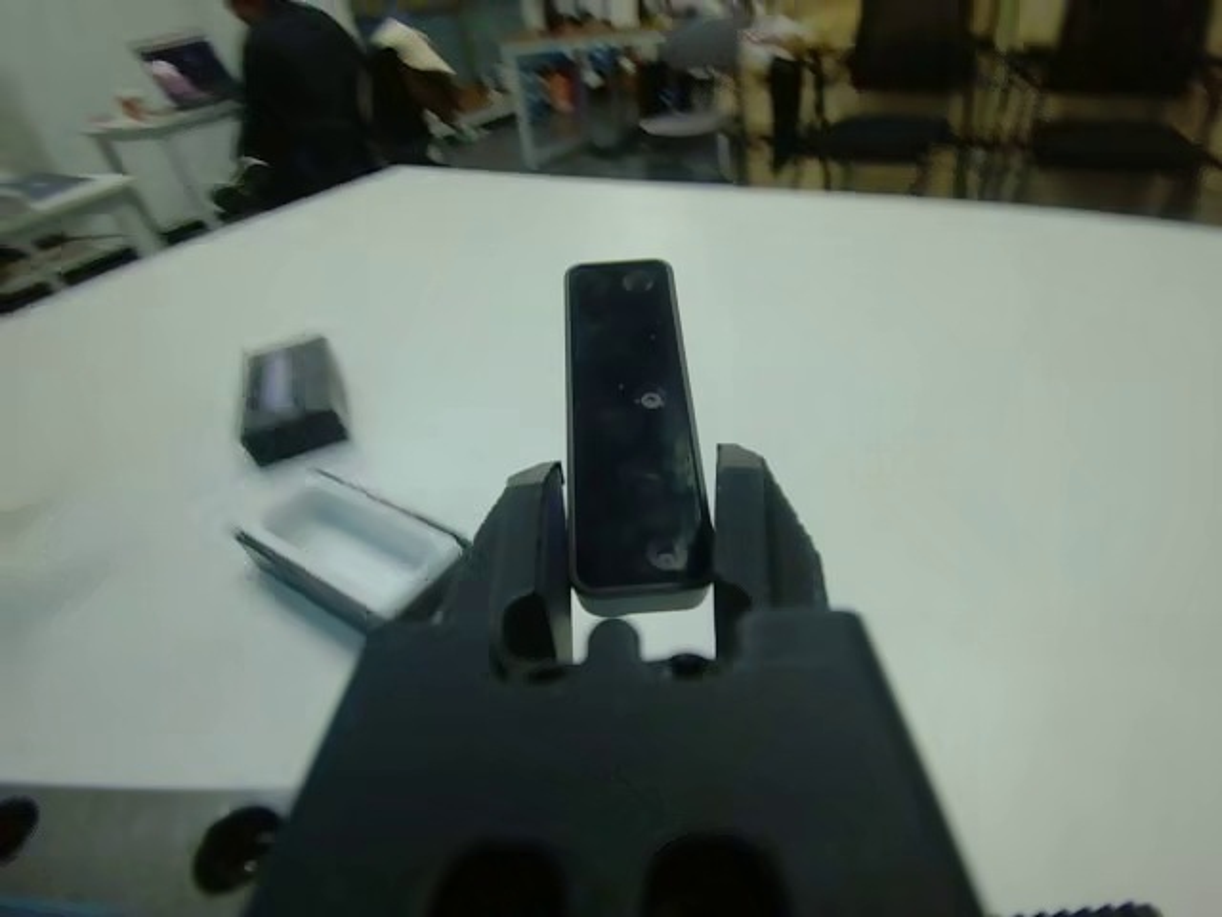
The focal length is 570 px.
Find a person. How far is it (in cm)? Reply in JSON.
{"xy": [294, 86], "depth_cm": 181.8}
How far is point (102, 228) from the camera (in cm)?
303.2
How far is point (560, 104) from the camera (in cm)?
398.1
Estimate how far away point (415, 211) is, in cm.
68.8
